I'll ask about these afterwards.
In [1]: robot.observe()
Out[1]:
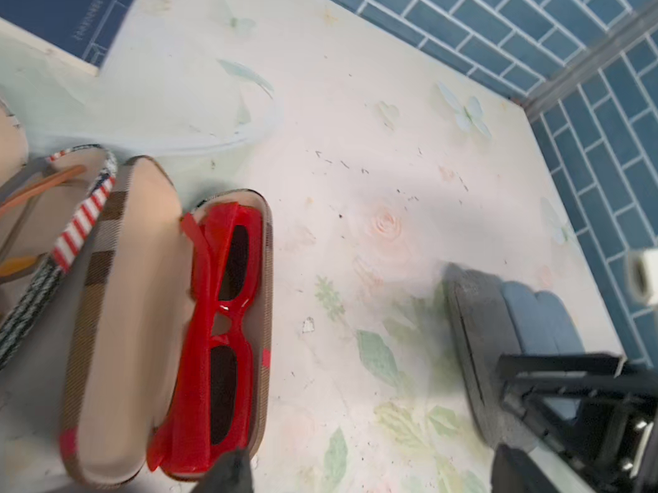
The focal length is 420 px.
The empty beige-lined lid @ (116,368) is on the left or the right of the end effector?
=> It's left for the empty beige-lined lid @ (116,368).
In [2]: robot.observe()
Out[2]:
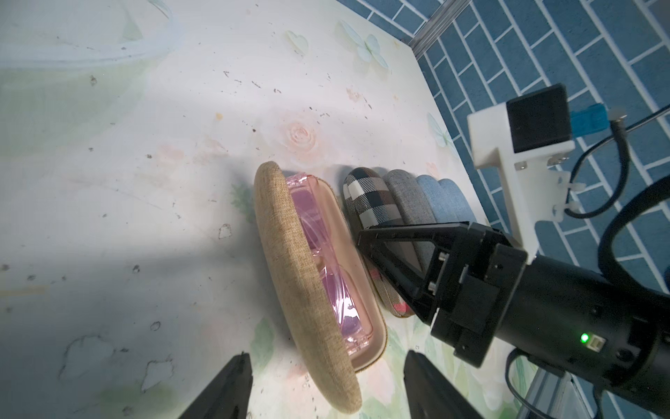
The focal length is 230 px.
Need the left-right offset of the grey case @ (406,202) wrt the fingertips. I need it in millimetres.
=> 96mm right, more or less.
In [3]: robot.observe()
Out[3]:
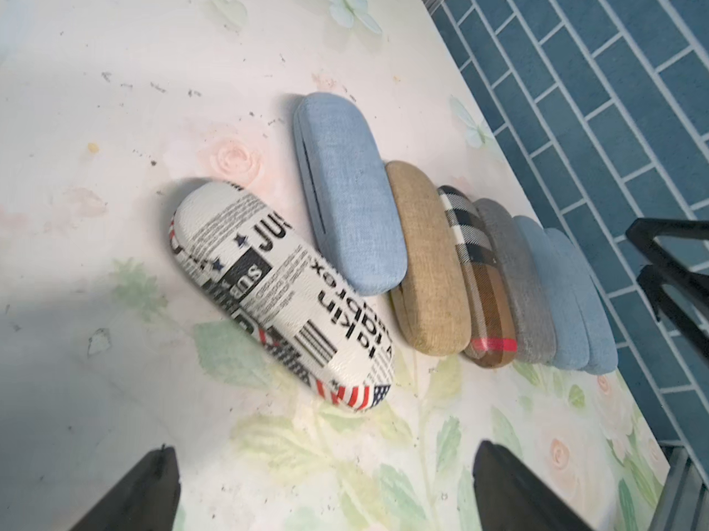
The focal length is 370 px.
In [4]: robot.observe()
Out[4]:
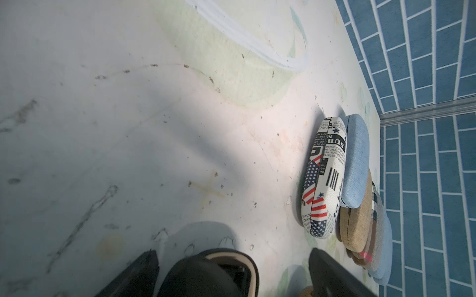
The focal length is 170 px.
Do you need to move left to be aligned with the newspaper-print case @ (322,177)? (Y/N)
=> N
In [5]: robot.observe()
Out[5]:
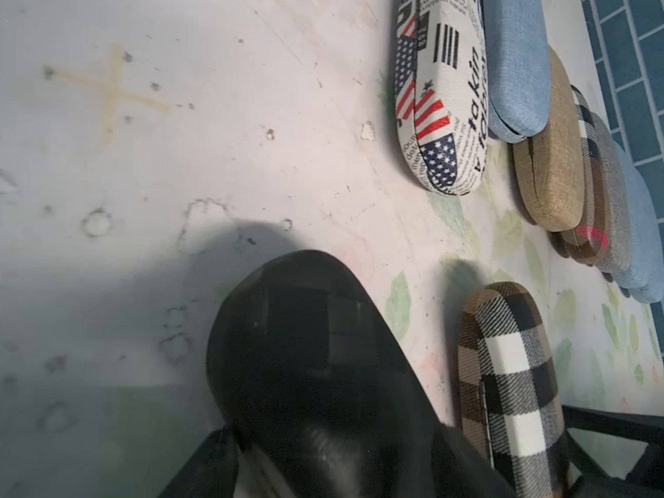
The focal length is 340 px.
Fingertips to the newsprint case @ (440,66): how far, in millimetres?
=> Something like 157mm.
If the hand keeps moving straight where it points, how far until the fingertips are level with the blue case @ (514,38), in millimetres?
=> The blue case @ (514,38): 202mm.
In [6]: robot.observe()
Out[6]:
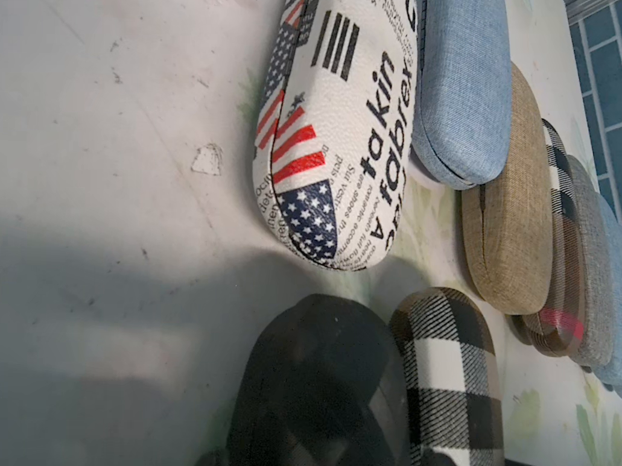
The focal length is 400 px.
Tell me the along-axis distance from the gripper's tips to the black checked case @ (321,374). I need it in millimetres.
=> Close to 14mm.
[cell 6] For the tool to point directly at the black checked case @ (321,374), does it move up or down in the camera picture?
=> It has to go up to point at the black checked case @ (321,374).
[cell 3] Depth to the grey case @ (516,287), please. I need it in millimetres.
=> Approximately 344mm.
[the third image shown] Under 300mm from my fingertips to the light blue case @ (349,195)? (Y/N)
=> Y
